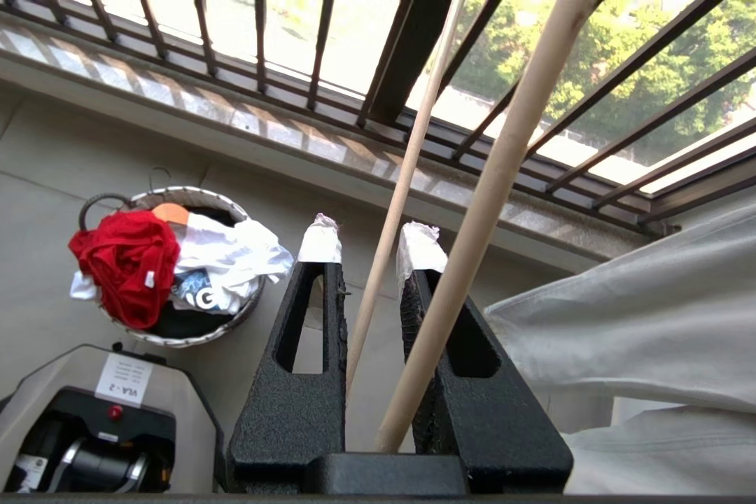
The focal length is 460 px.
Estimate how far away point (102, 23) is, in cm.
103.8
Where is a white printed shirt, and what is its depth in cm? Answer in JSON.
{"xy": [225, 259], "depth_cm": 97.5}
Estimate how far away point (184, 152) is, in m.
1.37
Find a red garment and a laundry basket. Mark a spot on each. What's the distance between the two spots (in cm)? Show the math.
Red garment: pixel (125, 265), depth ≈ 90.9 cm
Laundry basket: pixel (189, 337), depth ≈ 97.1 cm
Gap in the image plane ≈ 18.9 cm
Depth gap = 97.1 − 90.9 = 6.2 cm
Straight-line distance = √(gap in the image plane² + depth gap²) = √(18.9² + 6.2²) = 19.9 cm
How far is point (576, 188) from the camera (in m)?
1.13
